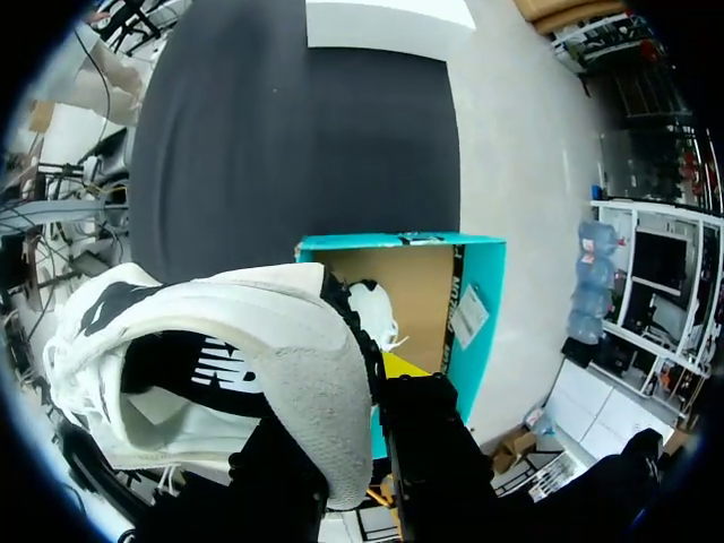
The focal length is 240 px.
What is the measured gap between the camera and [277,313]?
77mm

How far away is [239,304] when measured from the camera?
0.07 meters

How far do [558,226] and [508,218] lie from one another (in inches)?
25.36

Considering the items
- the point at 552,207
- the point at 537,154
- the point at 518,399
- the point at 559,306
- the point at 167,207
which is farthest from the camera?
the point at 518,399

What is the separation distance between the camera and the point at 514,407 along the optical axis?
1771mm

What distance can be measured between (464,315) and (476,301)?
48 mm

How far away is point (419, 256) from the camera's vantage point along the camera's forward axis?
17.22 inches

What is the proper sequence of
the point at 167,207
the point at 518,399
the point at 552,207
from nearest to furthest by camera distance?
the point at 167,207 < the point at 552,207 < the point at 518,399

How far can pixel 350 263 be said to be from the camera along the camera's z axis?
0.42m

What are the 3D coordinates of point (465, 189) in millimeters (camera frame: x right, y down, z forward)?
(590, -450, 1254)

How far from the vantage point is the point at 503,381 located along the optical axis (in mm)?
1630

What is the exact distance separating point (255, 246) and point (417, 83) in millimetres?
456

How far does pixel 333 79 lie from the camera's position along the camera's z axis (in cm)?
35.1

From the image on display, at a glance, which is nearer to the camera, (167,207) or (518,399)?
(167,207)

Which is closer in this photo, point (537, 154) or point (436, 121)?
point (436, 121)

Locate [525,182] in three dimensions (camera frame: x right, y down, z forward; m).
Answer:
(1.132, -0.591, 1.325)

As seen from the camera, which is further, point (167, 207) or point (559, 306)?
point (559, 306)

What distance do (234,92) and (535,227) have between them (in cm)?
185.1

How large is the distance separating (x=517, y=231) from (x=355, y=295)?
4.842 feet

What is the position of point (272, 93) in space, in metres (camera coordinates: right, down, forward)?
(-0.171, -0.324, 0.336)

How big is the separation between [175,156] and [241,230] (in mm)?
221

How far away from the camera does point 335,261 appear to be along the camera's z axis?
0.41 meters

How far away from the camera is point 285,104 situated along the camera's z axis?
0.35 meters
